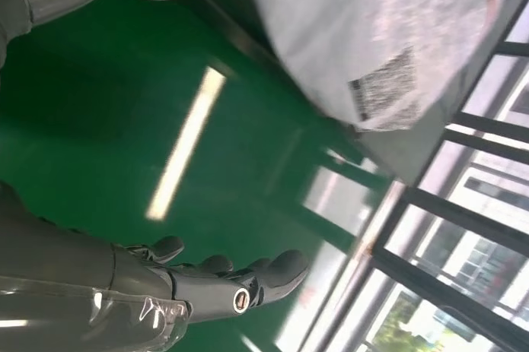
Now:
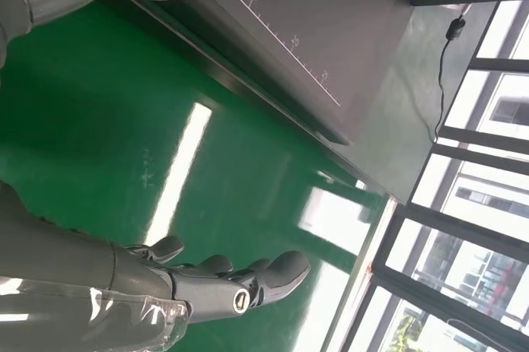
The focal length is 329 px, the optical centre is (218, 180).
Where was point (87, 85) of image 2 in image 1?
[92, 42]
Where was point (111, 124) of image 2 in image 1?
[116, 85]
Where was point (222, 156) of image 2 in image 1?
[229, 127]
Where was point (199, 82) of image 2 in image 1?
[212, 44]
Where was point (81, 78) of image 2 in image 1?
[86, 34]
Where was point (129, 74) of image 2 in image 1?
[137, 33]
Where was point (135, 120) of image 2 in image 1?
[141, 83]
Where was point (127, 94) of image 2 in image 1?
[134, 55]
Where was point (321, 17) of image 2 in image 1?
out of view
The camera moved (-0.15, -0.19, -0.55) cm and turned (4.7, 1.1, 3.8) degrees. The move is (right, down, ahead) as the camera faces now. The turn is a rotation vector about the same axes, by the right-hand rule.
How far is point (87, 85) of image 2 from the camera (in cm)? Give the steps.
In image 1: (92, 42)
Lens distortion: small
Corrected for the turn = (92, 42) rotated by (-4.7, -1.1, -3.8) degrees = (81, 80)
Parallax in x = 81 − 87 = -6 px, too small to triangulate
Estimated depth ≈ 21.3 cm
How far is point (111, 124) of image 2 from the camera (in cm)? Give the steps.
In image 1: (116, 85)
Lens distortion: small
Corrected for the turn = (116, 85) rotated by (-4.7, -1.1, -3.8) degrees = (106, 120)
Parallax in x = 106 − 111 = -5 px, too small to triangulate
Estimated depth ≈ 23.2 cm
